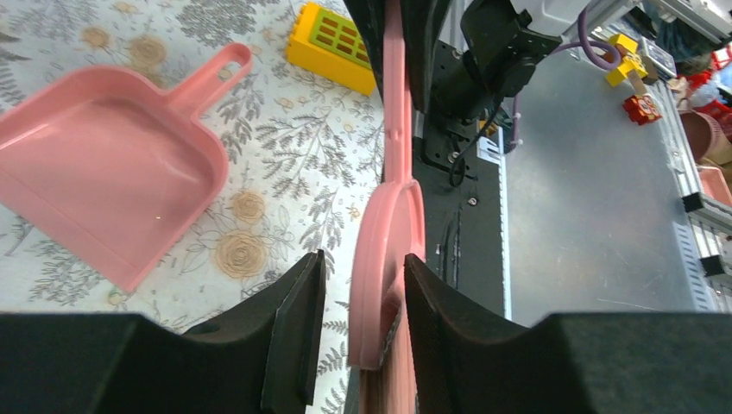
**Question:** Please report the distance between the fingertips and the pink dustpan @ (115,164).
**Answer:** Around 24.1 cm

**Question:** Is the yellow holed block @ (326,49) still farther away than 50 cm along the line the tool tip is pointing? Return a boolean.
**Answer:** False

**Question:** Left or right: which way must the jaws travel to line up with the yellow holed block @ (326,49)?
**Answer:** Left

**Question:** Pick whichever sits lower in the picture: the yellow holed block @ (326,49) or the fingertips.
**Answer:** The fingertips

